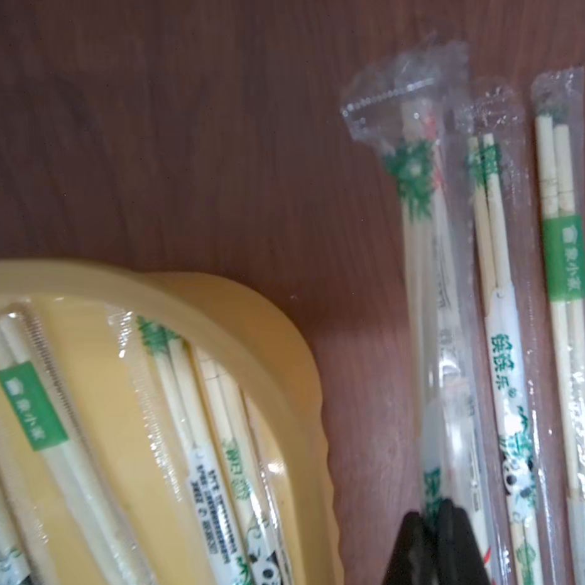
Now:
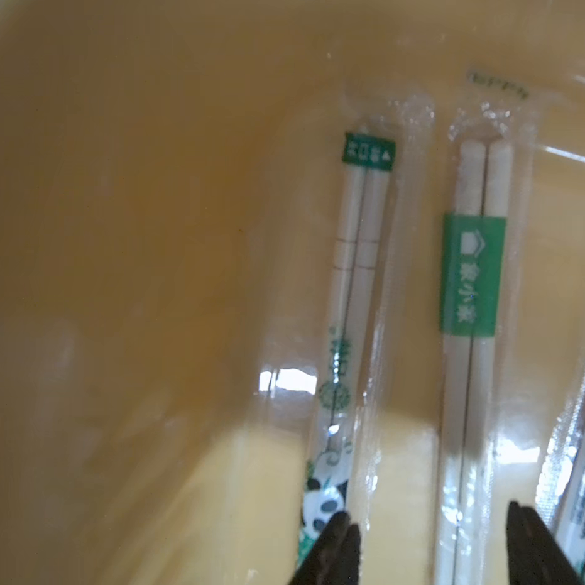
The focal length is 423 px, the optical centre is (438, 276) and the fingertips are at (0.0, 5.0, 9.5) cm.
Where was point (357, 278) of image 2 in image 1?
out of view
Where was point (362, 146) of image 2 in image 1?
out of view
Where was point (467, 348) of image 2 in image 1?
[58, 455]
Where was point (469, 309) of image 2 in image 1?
[38, 429]
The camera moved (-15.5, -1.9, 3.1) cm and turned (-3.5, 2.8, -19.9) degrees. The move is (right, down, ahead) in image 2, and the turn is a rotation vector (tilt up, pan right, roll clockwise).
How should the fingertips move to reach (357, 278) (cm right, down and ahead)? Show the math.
Match in image 1: out of view, so can't triangulate
Estimated depth ≈ 10.0 cm
Right of the camera = (x − centre x) × depth ÷ focal length = (357 − 438) × 10.0 ÷ 423 = -1.9 cm
Down from the camera = (y − centre y) × depth ÷ focal length = (278 − 276) × 10.0 ÷ 423 = 0.0 cm
Offset = (right, down, depth) − fingertips = (-1.9, 0.0, 10.0) − (0.0, 5.0, 9.5) = (-1.9, -5.0, 0.5) cm
Is that point where the fingertips would close? no
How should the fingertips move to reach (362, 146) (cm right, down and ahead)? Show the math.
Match in image 1: out of view, so can't triangulate
Estimated depth ≈ 9.5 cm
Right of the camera = (x − centre x) × depth ÷ focal length = (362 − 438) × 9.5 ÷ 423 = -1.7 cm
Down from the camera = (y − centre y) × depth ÷ focal length = (146 − 276) × 9.5 ÷ 423 = -2.9 cm
Offset = (right, down, depth) − fingertips = (-1.7, -2.9, 9.5) − (0.0, 5.0, 9.5) = (-1.7, -7.9, 0.0) cm
Is that point where the fingertips would close? no
